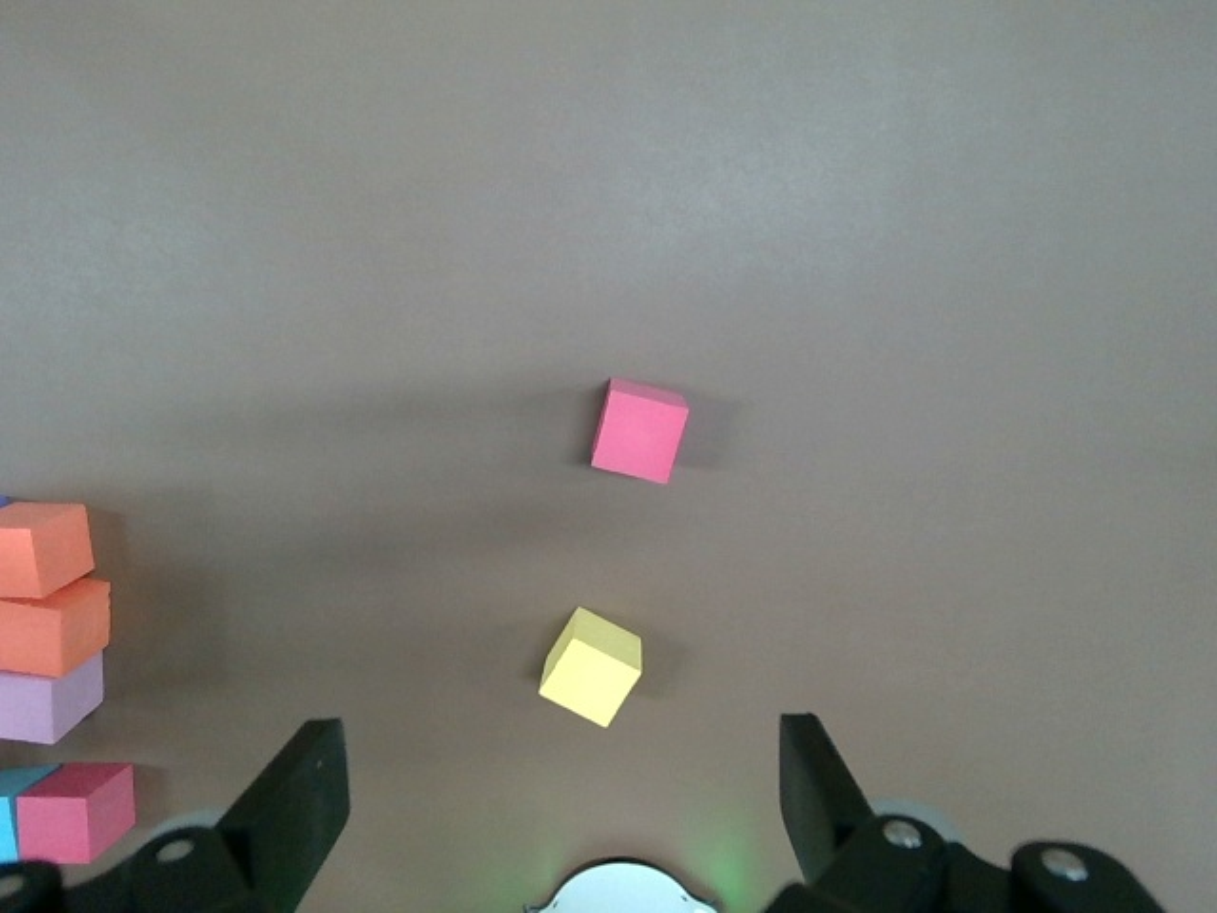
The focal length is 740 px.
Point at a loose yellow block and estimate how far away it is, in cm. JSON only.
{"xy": [590, 666], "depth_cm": 58.8}
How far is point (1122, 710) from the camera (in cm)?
65.3
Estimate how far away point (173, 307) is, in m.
0.582
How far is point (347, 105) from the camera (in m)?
0.544
